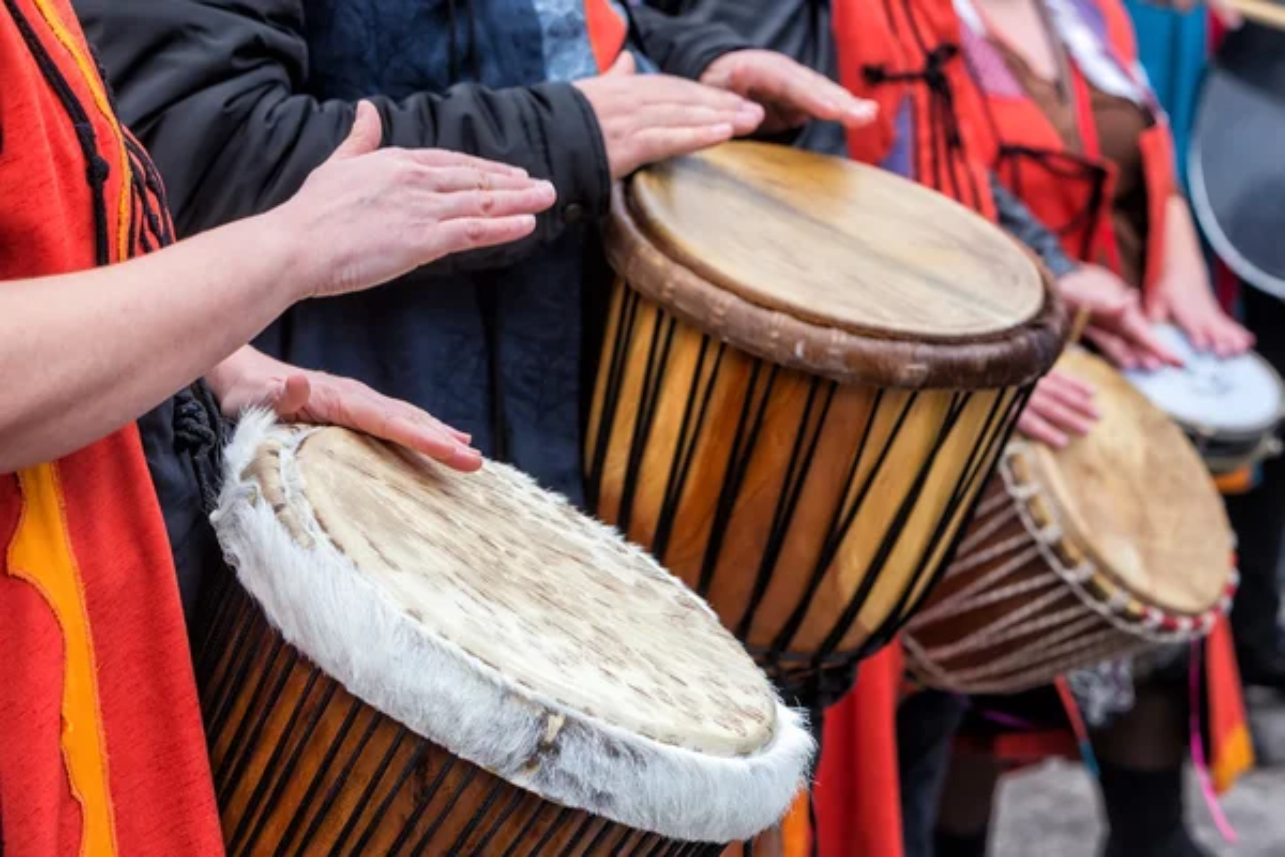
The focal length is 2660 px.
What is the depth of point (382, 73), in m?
1.927
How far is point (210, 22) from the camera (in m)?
1.818
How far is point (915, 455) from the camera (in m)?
1.938
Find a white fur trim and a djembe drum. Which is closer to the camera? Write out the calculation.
White fur trim: at (487, 695), depth ≈ 145.0 cm
Djembe drum: at (806, 388), depth ≈ 188.8 cm
Depths: 145.0 < 188.8
Answer: white fur trim
